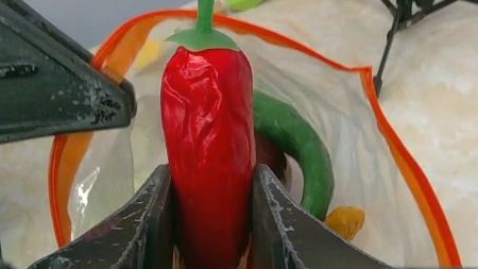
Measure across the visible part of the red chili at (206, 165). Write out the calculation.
True span ≈ 2.3 cm
Endpoints: (170, 167), (254, 164)
Span in the image = √((254 − 170)² + (167 − 164)²) = 84 px
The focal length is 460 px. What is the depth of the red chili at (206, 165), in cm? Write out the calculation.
Distance from the camera = focal length × true span / span in the image = 460 × 2.3 / 84 = 12.6 cm
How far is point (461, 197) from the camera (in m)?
0.359
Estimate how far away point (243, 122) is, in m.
0.123
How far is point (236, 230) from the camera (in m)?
0.125
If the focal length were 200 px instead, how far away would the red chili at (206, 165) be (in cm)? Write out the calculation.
Distance from the camera = focal length × true span / span in the image = 200 × 2.3 / 84 = 5.5 cm
